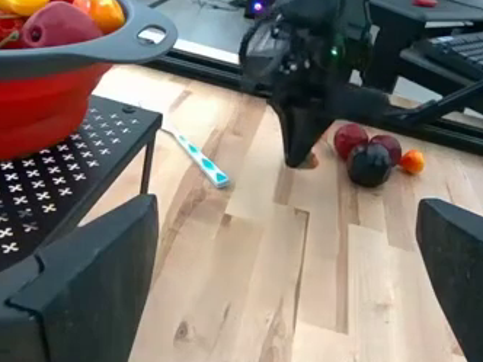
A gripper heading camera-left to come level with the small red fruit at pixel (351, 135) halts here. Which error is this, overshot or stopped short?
overshot

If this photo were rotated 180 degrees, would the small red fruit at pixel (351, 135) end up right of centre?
no

